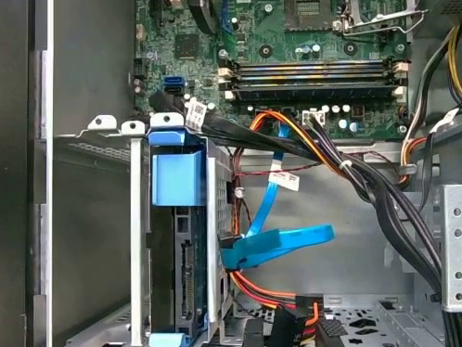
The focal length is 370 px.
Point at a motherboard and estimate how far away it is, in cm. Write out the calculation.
Location: (246, 41)
Endpoints: (136, 46), (408, 55)
Apparent size = √((408 − 136)² + (55 − 46)²) = 272 px
Actual size ≈ 24.4 cm
Depth = focal length × actual size / apparent size = 370 × 24.4 / 272 = 33.2 cm
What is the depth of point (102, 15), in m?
0.28
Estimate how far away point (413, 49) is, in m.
0.33
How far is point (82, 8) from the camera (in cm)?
25.0
